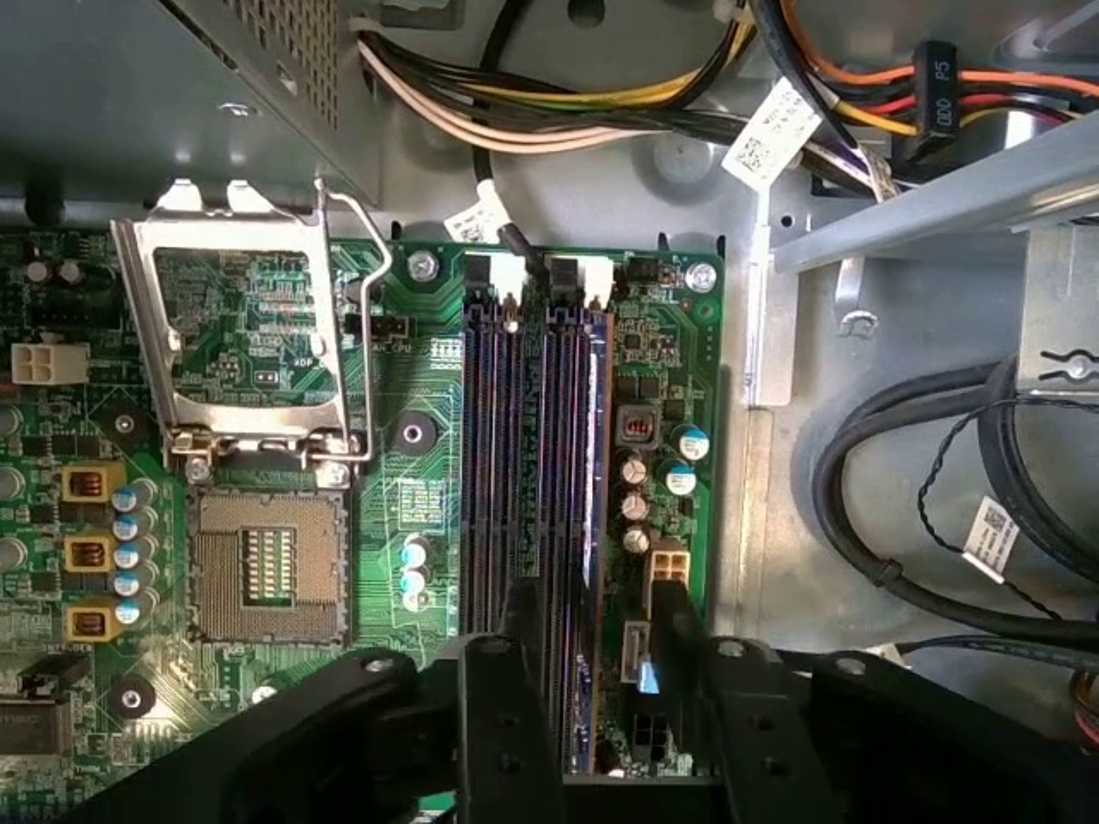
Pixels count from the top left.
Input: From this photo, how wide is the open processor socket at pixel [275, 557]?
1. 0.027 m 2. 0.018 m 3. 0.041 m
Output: 3.
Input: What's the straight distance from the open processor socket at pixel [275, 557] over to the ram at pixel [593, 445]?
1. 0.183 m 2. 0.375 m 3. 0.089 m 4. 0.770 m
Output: 3.
